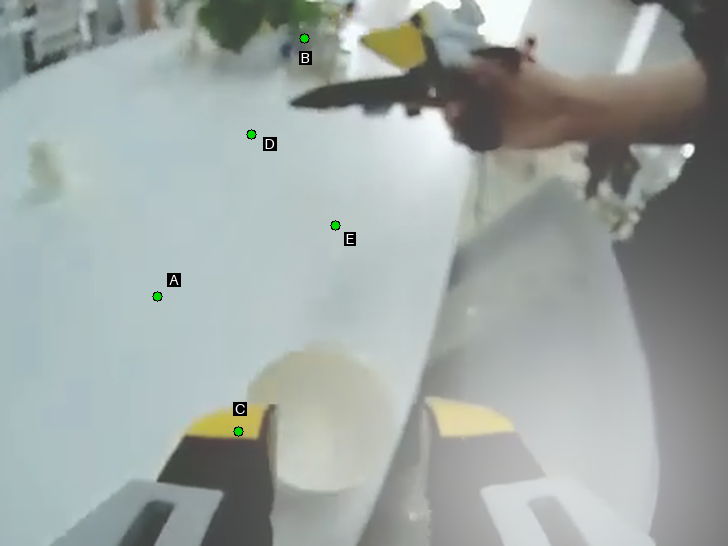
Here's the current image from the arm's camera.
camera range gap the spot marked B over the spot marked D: 21.4 centimetres.
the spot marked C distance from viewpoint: 8.9 centimetres.
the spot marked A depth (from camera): 27.8 centimetres.
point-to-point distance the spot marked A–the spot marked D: 32.8 centimetres.
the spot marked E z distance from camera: 40.6 centimetres.
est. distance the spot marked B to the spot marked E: 61.2 centimetres.
